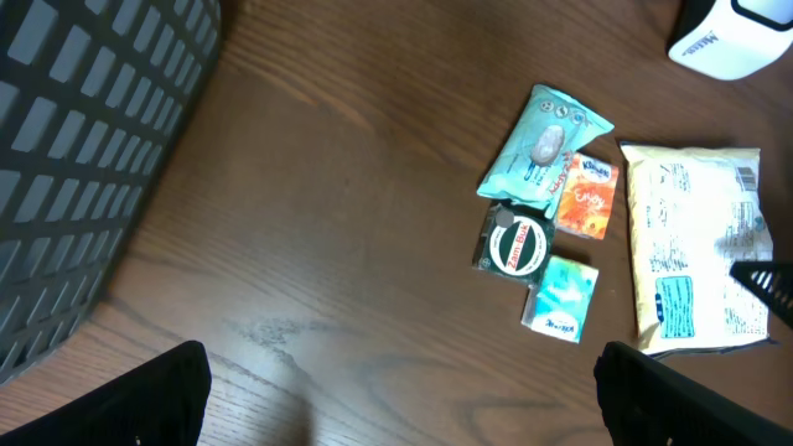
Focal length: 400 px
Question: Under 60 centimeters from my fingertips to the small orange packet? True or false?
Answer: True

Question: how much further does the gripper need to advance to be level with the grey basket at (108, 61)
Answer: About 15.3 centimeters along the axis.

Question: sideways offset the grey basket vs gripper
Answer: I'd say 15.2 centimeters left.

